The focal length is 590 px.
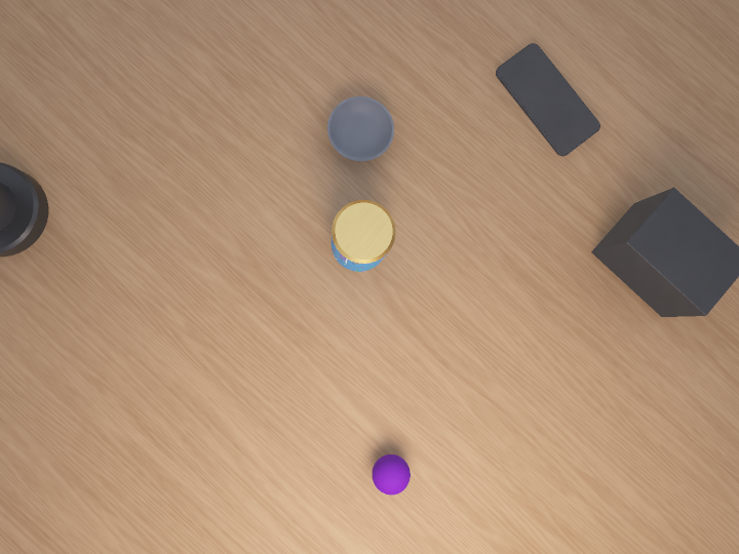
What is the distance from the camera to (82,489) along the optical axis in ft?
2.388

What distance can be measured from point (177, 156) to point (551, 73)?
1.718ft

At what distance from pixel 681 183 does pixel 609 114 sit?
0.139 metres

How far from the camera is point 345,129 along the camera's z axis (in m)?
0.785

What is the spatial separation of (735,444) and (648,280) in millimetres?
265

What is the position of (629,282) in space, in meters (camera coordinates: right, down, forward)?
(0.348, 0.007, 0.785)

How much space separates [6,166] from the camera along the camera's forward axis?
72.0 centimetres

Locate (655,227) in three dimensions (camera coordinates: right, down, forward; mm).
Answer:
(345, -60, 708)

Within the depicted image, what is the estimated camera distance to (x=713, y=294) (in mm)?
706

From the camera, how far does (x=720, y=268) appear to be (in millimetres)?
709

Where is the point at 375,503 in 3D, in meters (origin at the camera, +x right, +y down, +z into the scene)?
(0.007, 0.288, 0.751)

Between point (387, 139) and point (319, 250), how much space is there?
175mm

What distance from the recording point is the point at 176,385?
0.746 metres

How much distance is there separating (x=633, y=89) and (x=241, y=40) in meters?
0.551

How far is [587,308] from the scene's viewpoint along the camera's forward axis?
31.20 inches

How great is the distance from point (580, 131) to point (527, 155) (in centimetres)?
8.0

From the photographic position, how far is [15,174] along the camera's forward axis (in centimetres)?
72.0

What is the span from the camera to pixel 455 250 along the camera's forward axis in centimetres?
78.6
